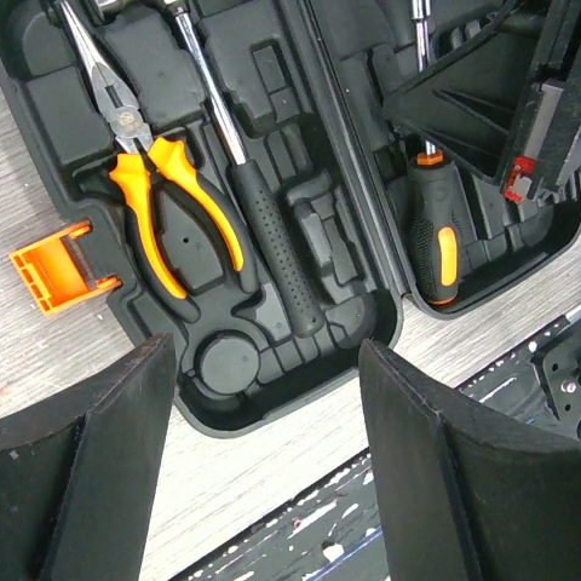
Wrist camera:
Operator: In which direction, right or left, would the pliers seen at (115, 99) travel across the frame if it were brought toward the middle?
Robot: right
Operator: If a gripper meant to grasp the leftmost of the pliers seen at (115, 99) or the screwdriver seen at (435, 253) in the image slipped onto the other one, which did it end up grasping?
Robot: the screwdriver
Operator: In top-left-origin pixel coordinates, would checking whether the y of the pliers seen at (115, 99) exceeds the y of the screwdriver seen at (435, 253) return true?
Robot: no
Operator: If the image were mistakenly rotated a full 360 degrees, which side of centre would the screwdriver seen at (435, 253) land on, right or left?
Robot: right
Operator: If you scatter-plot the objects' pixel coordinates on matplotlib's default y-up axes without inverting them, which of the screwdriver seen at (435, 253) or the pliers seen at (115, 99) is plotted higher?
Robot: the screwdriver
